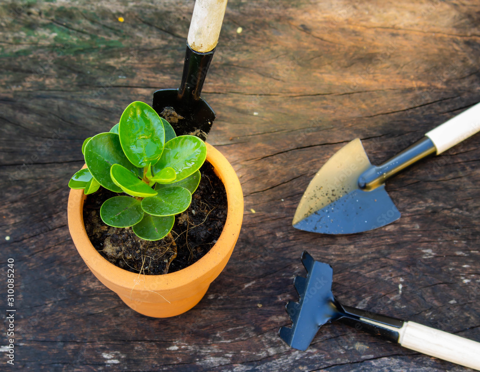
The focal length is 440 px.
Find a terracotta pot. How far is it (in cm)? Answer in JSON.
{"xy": [169, 284], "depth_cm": 20.5}
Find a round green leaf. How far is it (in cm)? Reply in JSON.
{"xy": [141, 133], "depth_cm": 19.0}
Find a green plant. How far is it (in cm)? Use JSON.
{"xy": [142, 171], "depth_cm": 20.2}
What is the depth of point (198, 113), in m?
0.234
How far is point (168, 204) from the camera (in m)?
0.185
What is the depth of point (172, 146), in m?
0.197
